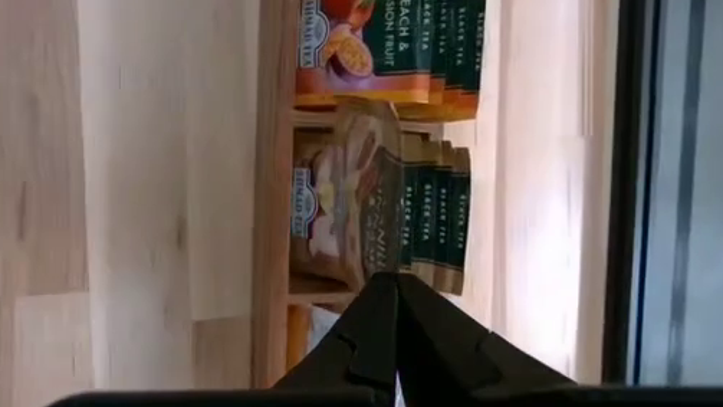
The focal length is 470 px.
[request] Is the spot at [63, 223] less than 9 centimetres from the camera? True or false?
[reply] false
[request] please estimate depth for the spot at [434, 111]
Tell me briefly.
[reply] Looks like 20.2 centimetres.
[request] Estimate the distance from the camera to the spot at [65, 125]. Tell me briefly.
[reply] Depth: 20.4 centimetres.
[request] Compute the depth of the spot at [286, 344] in camera coordinates. Tell me briefly.
[reply] About 20.2 centimetres from the camera.
[request] The spot at [375, 124] — depth? Tell me briefly.
[reply] 19.9 centimetres from the camera.
[request] At what distance from the camera does the spot at [456, 212] appear? Tell me briefly.
[reply] 20.4 centimetres.
